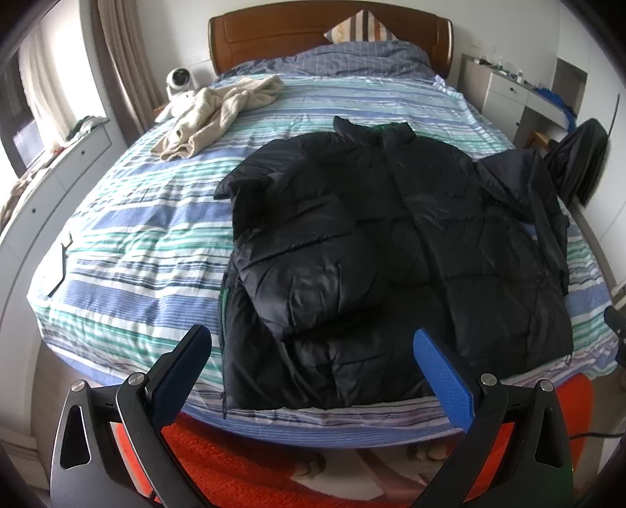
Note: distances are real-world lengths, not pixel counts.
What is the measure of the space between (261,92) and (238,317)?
0.901 meters

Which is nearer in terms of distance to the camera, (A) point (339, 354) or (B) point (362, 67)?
(A) point (339, 354)

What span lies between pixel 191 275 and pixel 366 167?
1.166ft

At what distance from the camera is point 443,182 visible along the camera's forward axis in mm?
393

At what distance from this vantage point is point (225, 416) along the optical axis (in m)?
0.266

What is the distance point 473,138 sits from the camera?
1.934 ft

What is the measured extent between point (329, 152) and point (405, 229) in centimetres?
25.0

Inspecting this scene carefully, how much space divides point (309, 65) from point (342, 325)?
5.229 feet

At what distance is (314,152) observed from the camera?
17.84 inches

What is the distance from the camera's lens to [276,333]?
208 millimetres

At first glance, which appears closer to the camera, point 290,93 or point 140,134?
point 290,93

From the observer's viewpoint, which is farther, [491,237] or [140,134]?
[140,134]

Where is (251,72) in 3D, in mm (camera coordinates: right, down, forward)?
(-416, -1304, 1263)

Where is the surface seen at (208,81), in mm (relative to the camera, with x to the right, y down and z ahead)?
(-873, -1520, 1494)

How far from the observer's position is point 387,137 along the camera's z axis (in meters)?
0.496

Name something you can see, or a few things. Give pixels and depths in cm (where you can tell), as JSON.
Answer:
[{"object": "window", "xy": [22, 102]}, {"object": "jacket", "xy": [391, 249], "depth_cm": 28.6}, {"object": "bed", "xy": [136, 249], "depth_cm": 36.3}]

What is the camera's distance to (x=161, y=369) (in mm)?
71

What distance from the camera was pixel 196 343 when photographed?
0.311 feet
